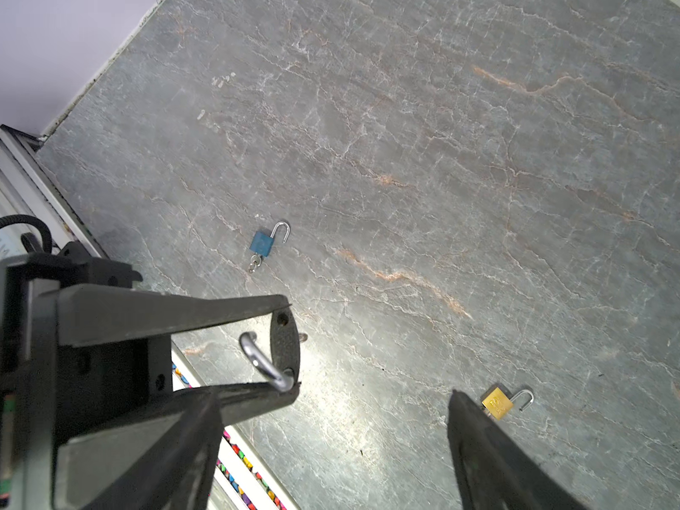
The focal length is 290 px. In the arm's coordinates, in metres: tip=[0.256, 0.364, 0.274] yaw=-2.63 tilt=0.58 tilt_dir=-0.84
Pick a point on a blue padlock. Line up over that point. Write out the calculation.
Blue padlock: at (262, 241)
Spot straight below the gripper: (359, 310)
Error right in the image ≈ -0.124 m
Error up in the image ≈ 0.082 m
Image right, in the arm's axes = (cos(yaw), sin(yaw)) = (cos(-2.63), sin(-2.63)) = (-0.872, -0.490)
Image up, in the arm's axes = (-sin(yaw), cos(yaw)) = (0.490, -0.872)
Move = error right × image right + error up × image up = -0.124 × (-0.872, -0.490) + 0.082 × (0.490, -0.872) = (0.148, -0.011) m
New position = tip + move = (0.256, 0.364) + (0.148, -0.011) = (0.404, 0.353) m
Length of the move = √(0.148² + (-0.011)²) = 0.148 m
Already lined up (within 0.02 m)? 0.148 ≥ 0.02, so no
